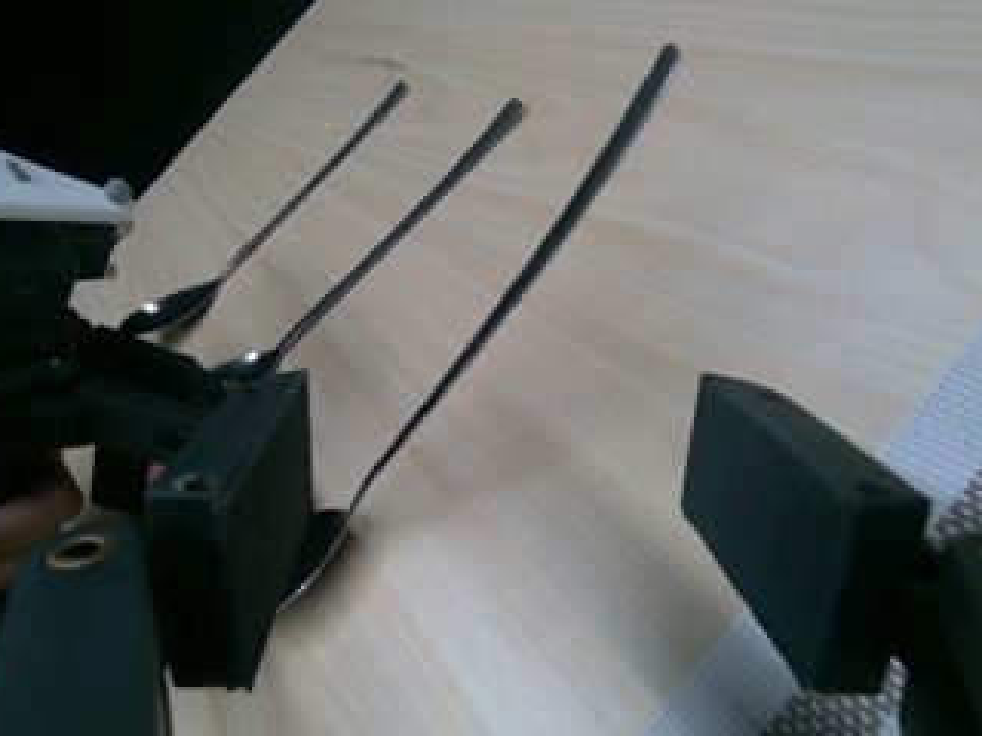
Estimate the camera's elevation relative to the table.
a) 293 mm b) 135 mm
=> b)
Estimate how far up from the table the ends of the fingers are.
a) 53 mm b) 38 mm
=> a)
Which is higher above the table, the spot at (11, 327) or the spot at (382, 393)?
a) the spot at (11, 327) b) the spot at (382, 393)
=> a)
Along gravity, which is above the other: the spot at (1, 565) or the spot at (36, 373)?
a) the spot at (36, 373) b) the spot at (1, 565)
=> a)
